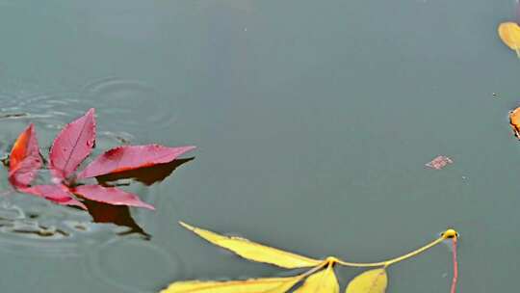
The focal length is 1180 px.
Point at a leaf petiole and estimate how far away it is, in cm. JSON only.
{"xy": [403, 257], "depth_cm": 65.9}
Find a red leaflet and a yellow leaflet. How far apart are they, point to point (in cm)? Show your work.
Red leaflet: at (131, 159), depth ≈ 66.2 cm
Yellow leaflet: at (255, 250), depth ≈ 64.5 cm
Difference across the image ≈ 8.5 cm
Depth difference = 66.2 - 64.5 = 1.7 cm
Distance = √(difference across the image² + depth difference²) = √(8.5² + 1.7²) = 8.7 cm
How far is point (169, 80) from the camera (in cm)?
72.2
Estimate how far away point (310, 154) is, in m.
0.701
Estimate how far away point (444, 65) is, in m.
0.761
